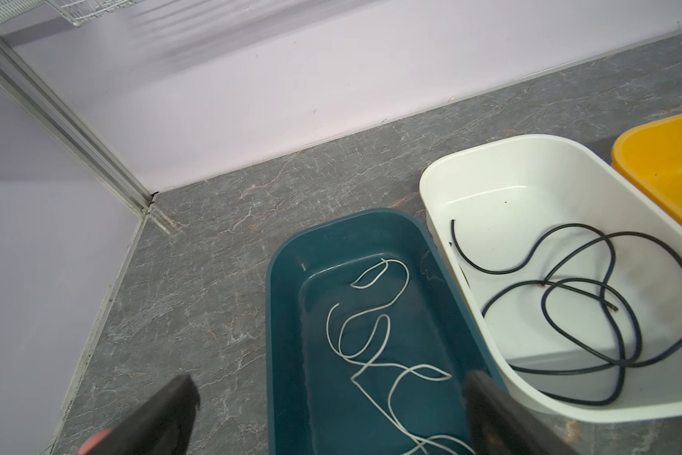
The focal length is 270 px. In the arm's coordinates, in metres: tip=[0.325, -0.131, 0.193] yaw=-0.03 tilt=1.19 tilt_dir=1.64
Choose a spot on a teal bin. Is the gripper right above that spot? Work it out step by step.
Teal bin: pixel (328, 430)
Going straight down, the gripper lands at: (372, 448)
Error right in the picture ≈ -0.037 m
Error up in the picture ≈ 0.014 m
Picture right, in the arm's axes = (cos(yaw), sin(yaw)) = (cos(-0.03), sin(-0.03)) = (1.000, -0.030)
Picture up, in the arm's axes = (-sin(yaw), cos(yaw)) = (0.030, 1.000)
Move = error right × picture right + error up × picture up = -0.037 × (1.000, -0.030) + 0.014 × (0.030, 1.000) = (-0.037, 0.015) m
New position = tip + move = (0.325, -0.131) + (-0.037, 0.015) = (0.288, -0.116) m
Distance to move = √((-0.037)² + 0.015²) = 0.040 m
Lined up (within 0.02 m)? 0.040 ≥ 0.02, so no
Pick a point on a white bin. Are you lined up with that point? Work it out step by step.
White bin: pixel (515, 186)
Going straight down, the gripper lands at: (372, 448)
Error right in the picture ≈ 0.205 m
Error up in the picture ≈ 0.233 m
Picture right, in the arm's axes = (cos(yaw), sin(yaw)) = (cos(-0.03), sin(-0.03)) = (1.000, -0.030)
Picture up, in the arm's axes = (-sin(yaw), cos(yaw)) = (0.030, 1.000)
Move = error right × picture right + error up × picture up = 0.205 × (1.000, -0.030) + 0.233 × (0.030, 1.000) = (0.212, 0.227) m
New position = tip + move = (0.325, -0.131) + (0.212, 0.227) = (0.537, 0.096) m
Distance to move = √(0.212² + 0.227²) = 0.311 m
Lined up (within 0.02 m)? 0.311 ≥ 0.02, so no
